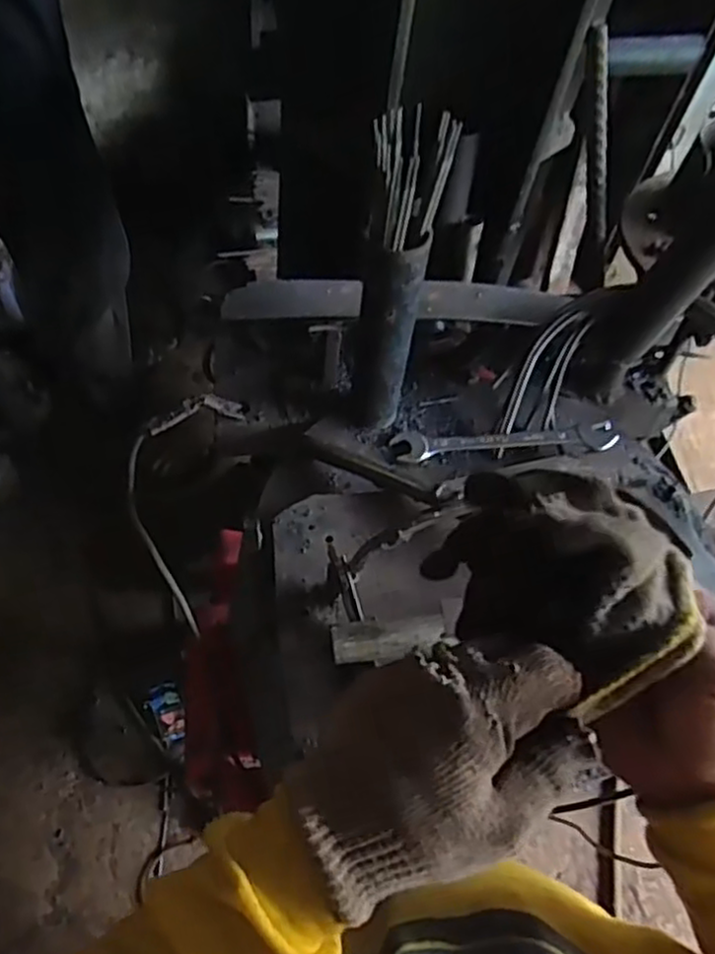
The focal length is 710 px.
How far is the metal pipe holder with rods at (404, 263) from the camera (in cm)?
61.7
